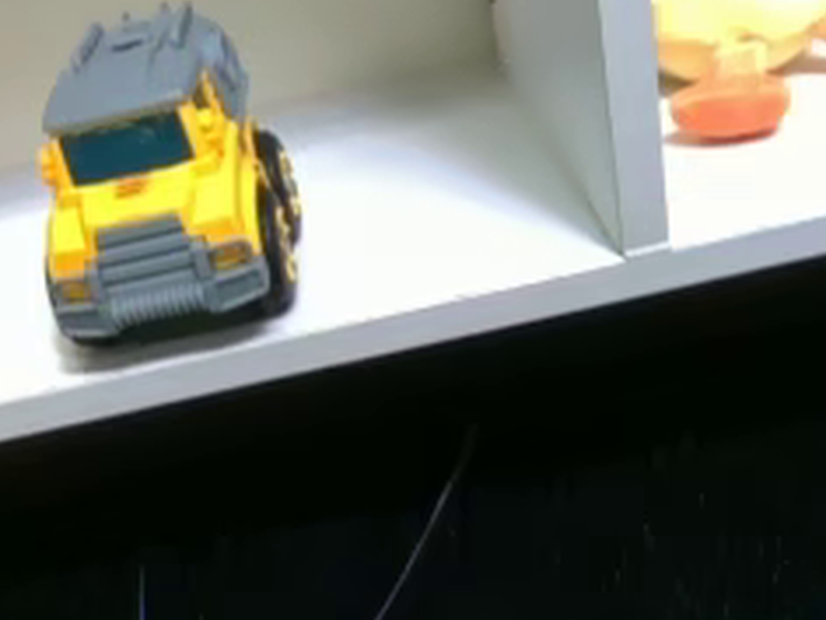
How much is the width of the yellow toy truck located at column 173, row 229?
68 mm.
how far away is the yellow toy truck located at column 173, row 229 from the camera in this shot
281 mm.
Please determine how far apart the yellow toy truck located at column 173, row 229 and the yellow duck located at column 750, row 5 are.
190 mm.
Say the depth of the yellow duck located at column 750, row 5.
337 mm.
